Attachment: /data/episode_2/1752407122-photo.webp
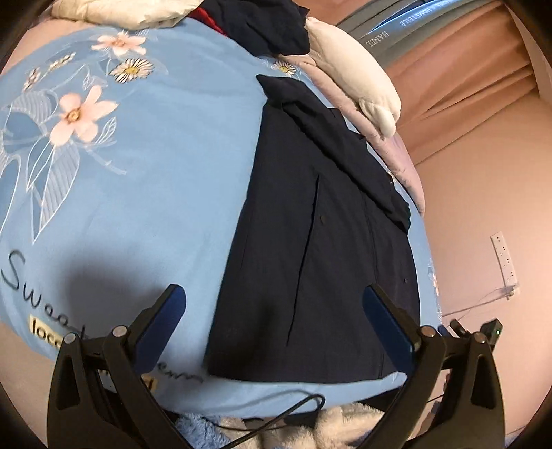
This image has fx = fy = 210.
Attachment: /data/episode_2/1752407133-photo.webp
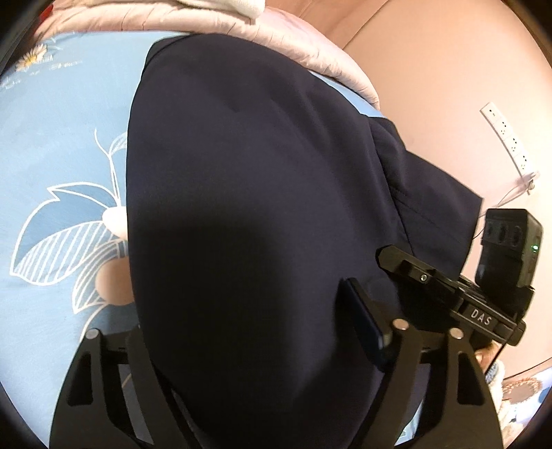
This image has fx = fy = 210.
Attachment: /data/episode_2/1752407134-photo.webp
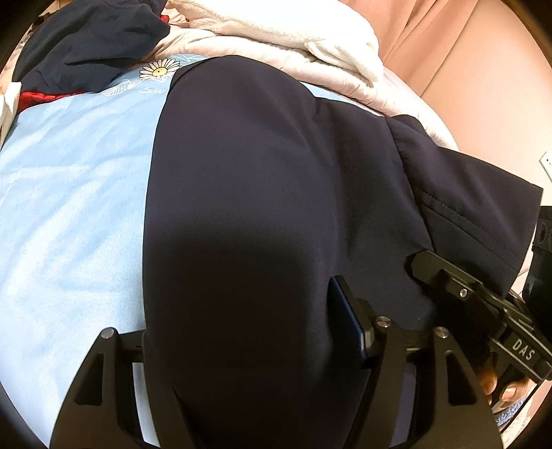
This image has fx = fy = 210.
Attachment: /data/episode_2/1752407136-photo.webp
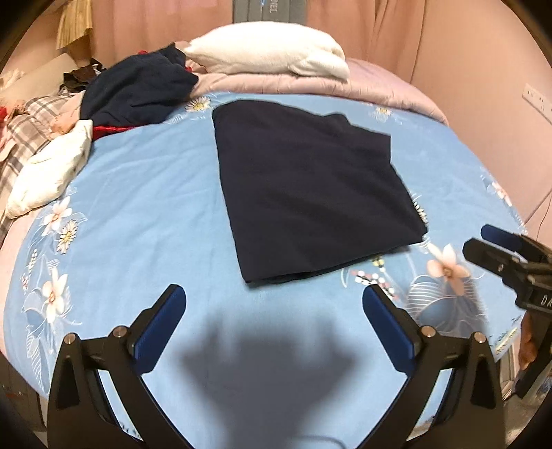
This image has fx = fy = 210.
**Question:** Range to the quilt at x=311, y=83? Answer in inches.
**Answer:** Seen from the camera, the quilt at x=311, y=83 lies at a depth of 21.9 in.

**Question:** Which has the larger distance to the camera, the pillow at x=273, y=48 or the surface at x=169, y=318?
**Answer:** Of the pillow at x=273, y=48 and the surface at x=169, y=318, the more remote from the camera is the pillow at x=273, y=48.

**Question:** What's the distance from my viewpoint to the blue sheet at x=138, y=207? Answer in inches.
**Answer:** Measured from the camera, the blue sheet at x=138, y=207 is 10.9 in away.

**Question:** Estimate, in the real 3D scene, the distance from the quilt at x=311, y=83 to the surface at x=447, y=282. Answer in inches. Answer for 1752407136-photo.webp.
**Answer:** Going straight from the quilt at x=311, y=83 to the surface at x=447, y=282 covers 25.4 in.

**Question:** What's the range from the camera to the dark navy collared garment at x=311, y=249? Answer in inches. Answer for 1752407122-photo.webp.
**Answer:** Looking through the camera, the dark navy collared garment at x=311, y=249 is about 10.1 in away.

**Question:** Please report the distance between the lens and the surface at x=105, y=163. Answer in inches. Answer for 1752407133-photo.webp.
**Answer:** The distance from the camera to the surface at x=105, y=163 is 4.1 in.

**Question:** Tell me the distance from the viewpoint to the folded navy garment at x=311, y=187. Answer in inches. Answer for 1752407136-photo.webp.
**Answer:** The folded navy garment at x=311, y=187 has a depth from the camera of 9.3 in.

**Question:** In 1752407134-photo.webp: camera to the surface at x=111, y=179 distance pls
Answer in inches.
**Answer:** The depth of the surface at x=111, y=179 is 6.1 in.

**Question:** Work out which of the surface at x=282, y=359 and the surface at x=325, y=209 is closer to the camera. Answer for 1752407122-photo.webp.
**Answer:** In the depth comparison of the surface at x=282, y=359 and the surface at x=325, y=209, the closer one is the surface at x=282, y=359.

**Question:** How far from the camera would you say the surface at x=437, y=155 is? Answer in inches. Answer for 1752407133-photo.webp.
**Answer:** The surface at x=437, y=155 appears at a camera distance of 30.5 in.

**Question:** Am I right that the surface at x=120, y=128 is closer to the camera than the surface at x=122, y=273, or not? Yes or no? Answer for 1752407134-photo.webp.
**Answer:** no

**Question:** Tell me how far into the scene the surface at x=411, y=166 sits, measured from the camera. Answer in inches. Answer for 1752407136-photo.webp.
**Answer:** The picture puts the surface at x=411, y=166 at a depth of 14.5 in.

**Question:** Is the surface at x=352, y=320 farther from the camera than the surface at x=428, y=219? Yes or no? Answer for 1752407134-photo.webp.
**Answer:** no

